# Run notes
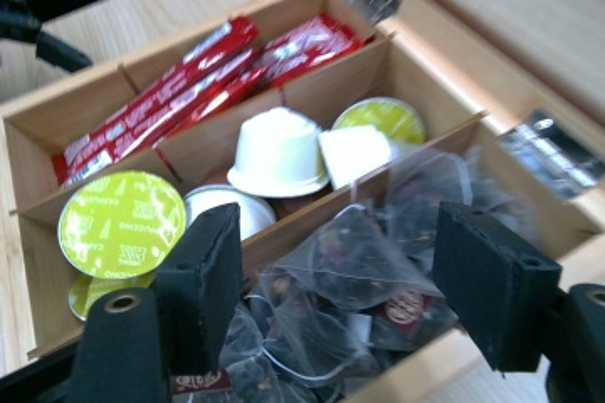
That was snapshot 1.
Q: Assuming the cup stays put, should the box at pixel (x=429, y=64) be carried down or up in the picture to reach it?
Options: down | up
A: down
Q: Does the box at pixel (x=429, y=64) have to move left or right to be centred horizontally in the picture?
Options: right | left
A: left
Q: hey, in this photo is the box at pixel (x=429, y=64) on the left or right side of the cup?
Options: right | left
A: right
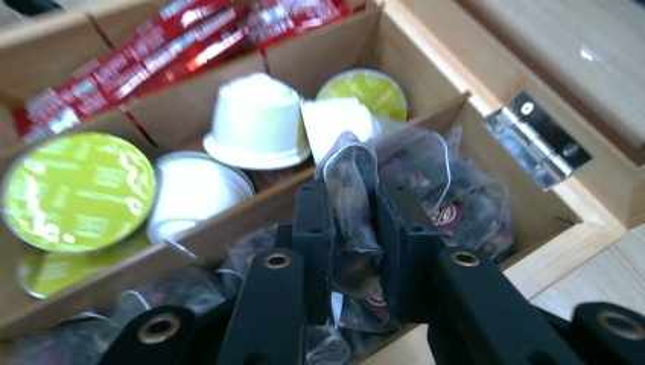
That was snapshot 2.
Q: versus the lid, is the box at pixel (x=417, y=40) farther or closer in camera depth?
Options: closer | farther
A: closer
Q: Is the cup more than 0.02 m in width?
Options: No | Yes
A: Yes
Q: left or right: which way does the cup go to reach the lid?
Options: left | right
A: right
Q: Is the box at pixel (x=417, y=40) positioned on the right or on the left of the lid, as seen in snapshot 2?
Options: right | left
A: left
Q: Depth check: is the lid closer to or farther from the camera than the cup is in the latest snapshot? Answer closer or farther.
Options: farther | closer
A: farther
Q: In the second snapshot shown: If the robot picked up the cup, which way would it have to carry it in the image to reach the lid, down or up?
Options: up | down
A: up
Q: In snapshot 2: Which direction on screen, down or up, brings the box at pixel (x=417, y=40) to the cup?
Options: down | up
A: down
